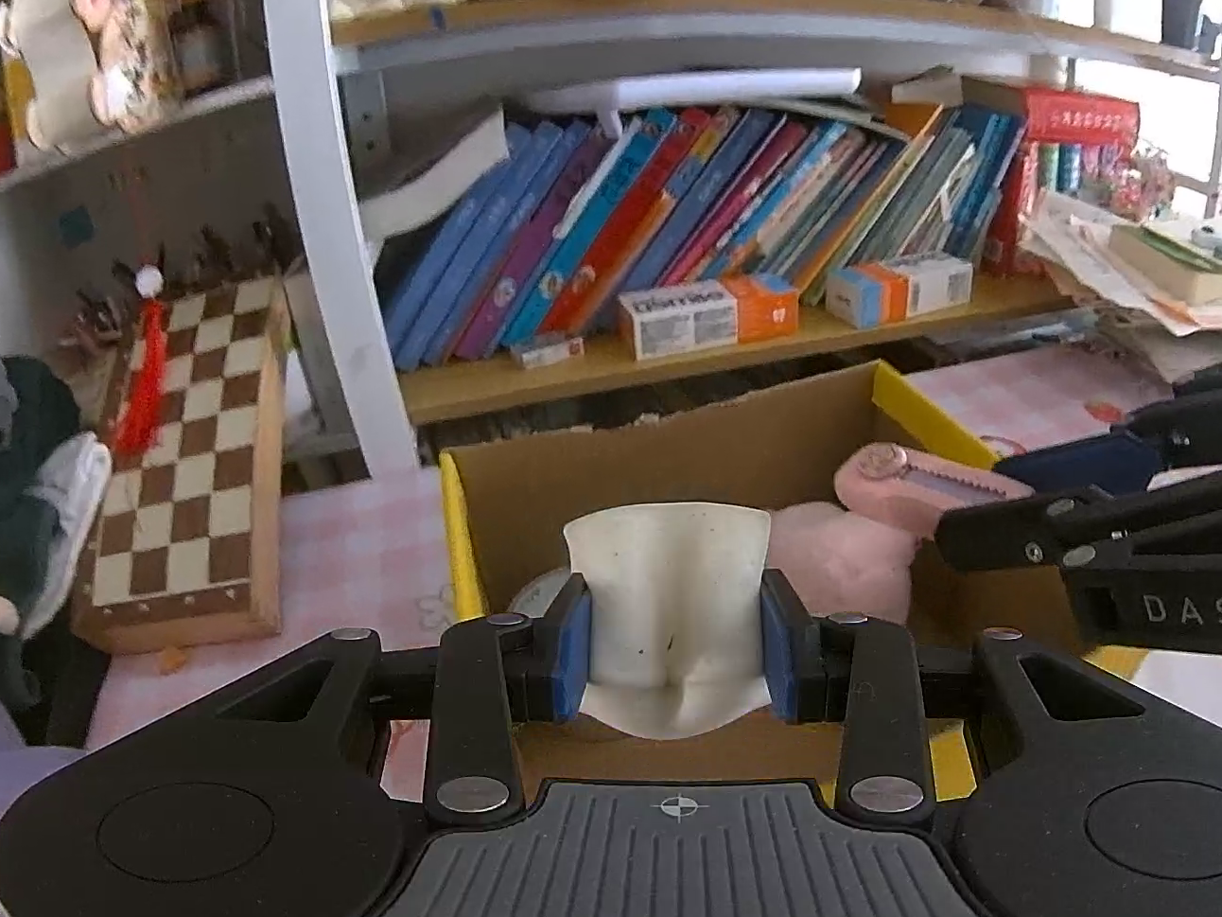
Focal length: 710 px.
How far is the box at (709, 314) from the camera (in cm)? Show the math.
Actual size ≈ 5.9 cm
Edge pixels: (704, 281), (715, 348)
Apparent size = √((715 − 704)² + (348 − 281)²) = 68 px
Depth = focal length × actual size ÷ apparent size = 710 × 5.9 ÷ 68 = 61.6 cm
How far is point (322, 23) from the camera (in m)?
0.351
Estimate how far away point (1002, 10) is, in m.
0.496
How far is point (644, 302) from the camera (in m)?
0.573
